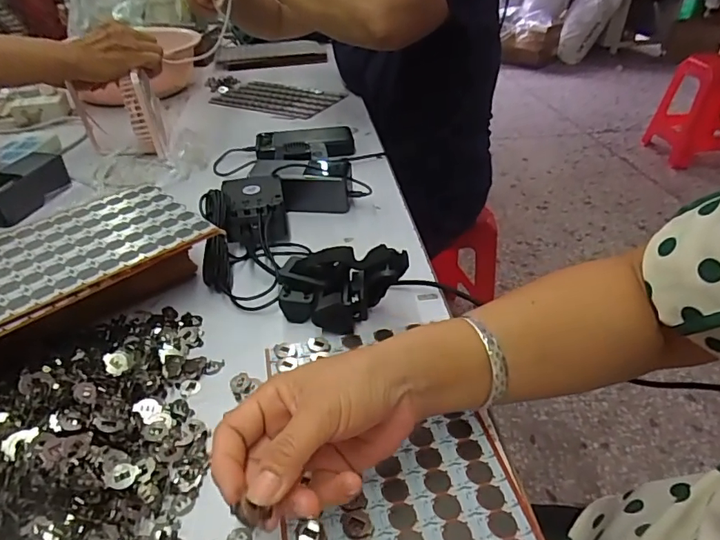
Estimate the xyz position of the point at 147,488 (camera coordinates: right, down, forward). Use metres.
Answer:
(-0.142, 0.146, 0.315)

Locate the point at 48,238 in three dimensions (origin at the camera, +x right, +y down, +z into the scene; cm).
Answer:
(-30.3, -3.0, 46.2)

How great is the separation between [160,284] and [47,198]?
0.27 meters

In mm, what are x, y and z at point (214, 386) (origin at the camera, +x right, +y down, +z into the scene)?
(-123, 99, 404)

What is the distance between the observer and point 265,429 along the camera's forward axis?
290mm

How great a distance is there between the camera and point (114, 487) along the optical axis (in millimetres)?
310

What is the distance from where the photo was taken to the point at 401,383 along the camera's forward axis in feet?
0.99

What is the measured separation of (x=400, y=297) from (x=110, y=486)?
0.971ft

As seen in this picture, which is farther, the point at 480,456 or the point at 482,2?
the point at 482,2

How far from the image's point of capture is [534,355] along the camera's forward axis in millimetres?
333

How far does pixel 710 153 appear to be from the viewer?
227.7 centimetres

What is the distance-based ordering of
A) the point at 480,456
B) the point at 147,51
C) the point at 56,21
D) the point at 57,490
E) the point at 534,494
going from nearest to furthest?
the point at 57,490 < the point at 480,456 < the point at 147,51 < the point at 534,494 < the point at 56,21

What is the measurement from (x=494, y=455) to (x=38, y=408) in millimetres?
328

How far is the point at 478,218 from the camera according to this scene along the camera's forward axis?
112.7 centimetres

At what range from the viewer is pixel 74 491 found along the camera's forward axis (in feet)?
0.94

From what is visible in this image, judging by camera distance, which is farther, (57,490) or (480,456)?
(480,456)

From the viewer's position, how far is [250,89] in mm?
1099

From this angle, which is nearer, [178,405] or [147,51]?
[178,405]

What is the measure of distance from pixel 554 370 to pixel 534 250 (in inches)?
62.02

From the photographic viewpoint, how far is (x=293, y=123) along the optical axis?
924 mm

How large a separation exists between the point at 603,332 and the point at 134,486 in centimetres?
33.7

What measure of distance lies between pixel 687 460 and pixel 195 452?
123.7cm

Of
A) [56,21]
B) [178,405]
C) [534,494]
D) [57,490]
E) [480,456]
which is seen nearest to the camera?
[57,490]
